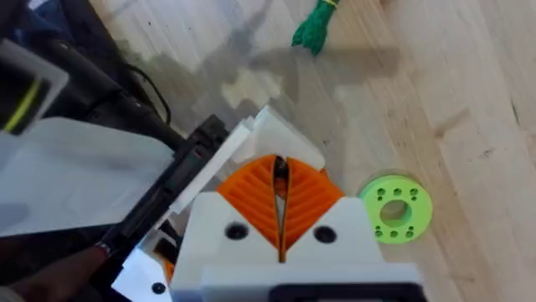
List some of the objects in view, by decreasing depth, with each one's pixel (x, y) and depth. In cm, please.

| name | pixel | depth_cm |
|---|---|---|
| green plastic ring | [412, 221] | 38.0 |
| green rope bundle | [311, 34] | 32.6 |

